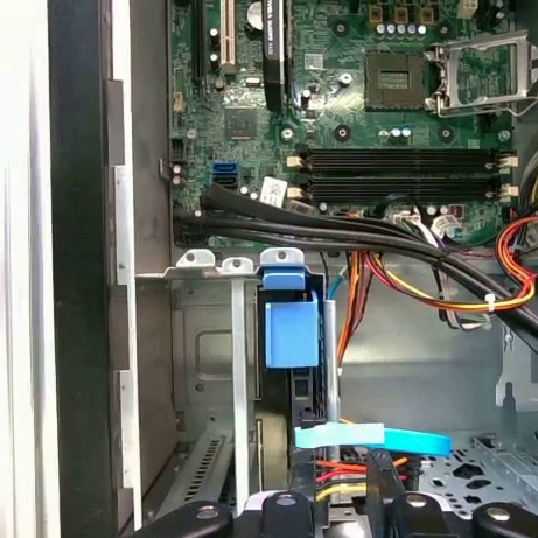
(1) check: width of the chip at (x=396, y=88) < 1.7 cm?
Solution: no
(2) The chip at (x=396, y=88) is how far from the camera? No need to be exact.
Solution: I'd say 33 cm.
